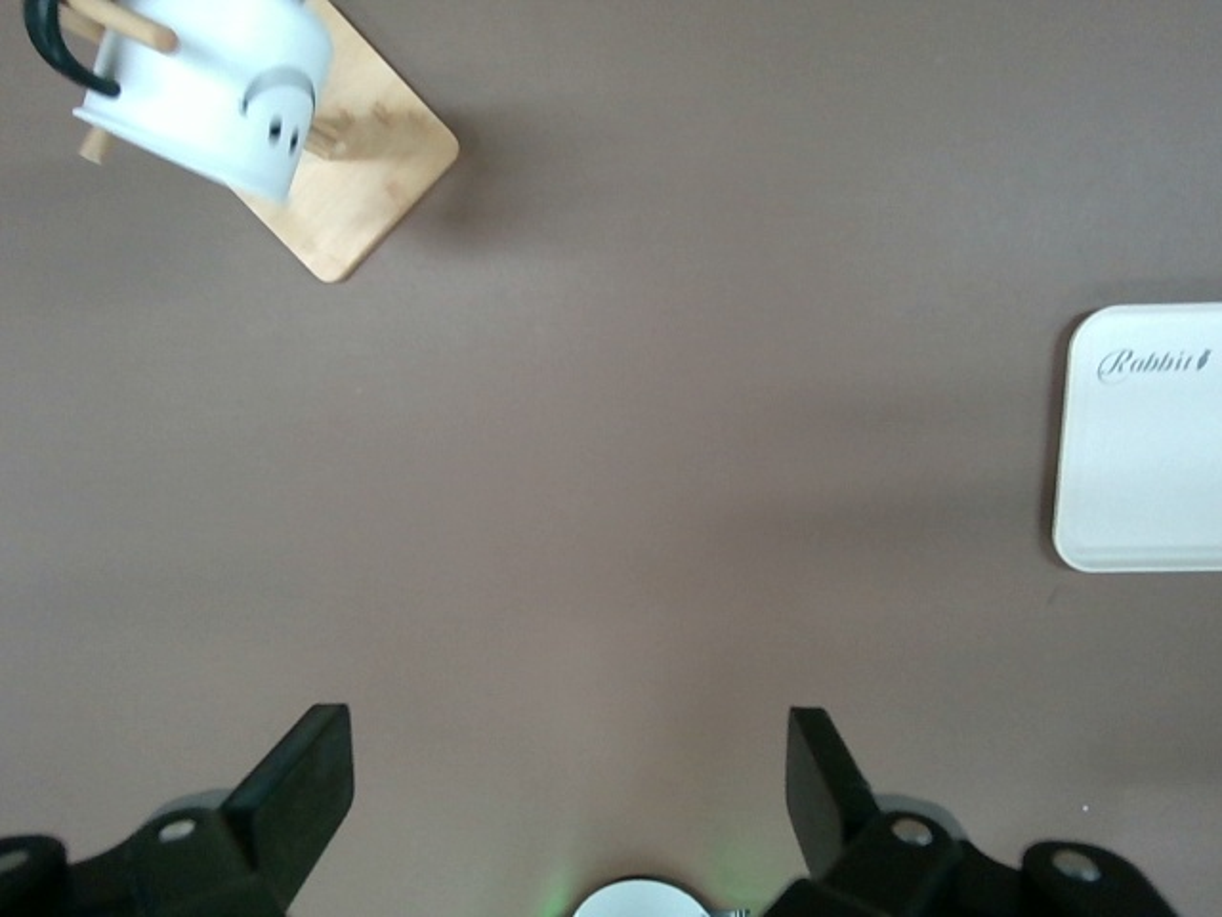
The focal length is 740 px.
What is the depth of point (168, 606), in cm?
67.6
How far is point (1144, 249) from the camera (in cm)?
58.3
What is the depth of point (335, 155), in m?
0.580
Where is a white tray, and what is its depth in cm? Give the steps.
Pixel: (1138, 482)
Opposite edges: (1137, 306), (1137, 570)
Apparent size = 570 - 306 = 264 px
Actual size ≈ 22.1 cm
Distance from the camera = focal length × actual size / apparent size = 740 × 22.1 / 264 = 61.9 cm
